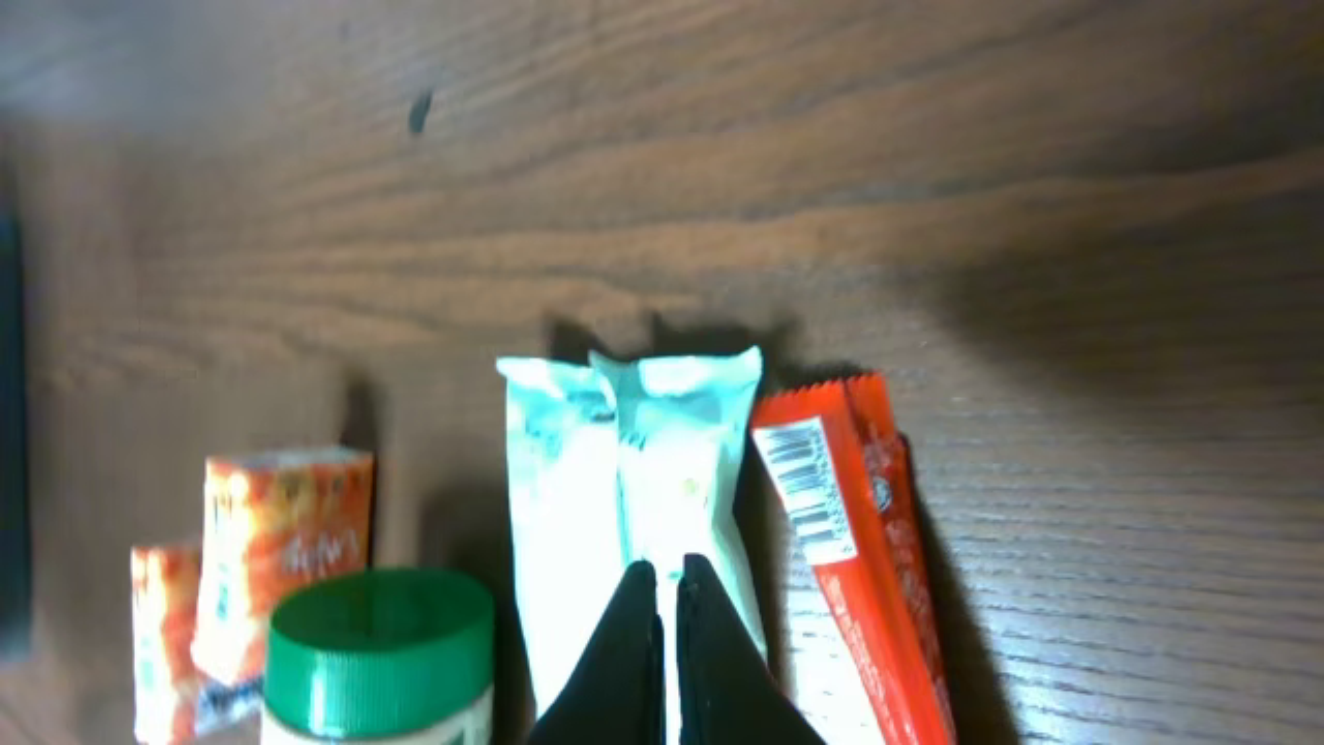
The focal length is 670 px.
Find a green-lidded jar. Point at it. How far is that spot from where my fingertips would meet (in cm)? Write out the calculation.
Where the fingertips would meet: pixel (654, 616), depth ≈ 9.5 cm
Green-lidded jar: pixel (379, 644), depth ≈ 18.4 cm
Forward = object depth - fingertip depth = 18.4 - 9.5 = 8.9 cm
Right of the fingertips ≈ -7.6 cm
Down from the fingertips ≈ 4.1 cm
Total distance = √(forward² + right² + down²) = √(8.9² + (-7.6)² + 4.1²) = 12.4 cm
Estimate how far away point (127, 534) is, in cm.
38.8
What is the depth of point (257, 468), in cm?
22.8
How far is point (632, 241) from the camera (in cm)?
19.8
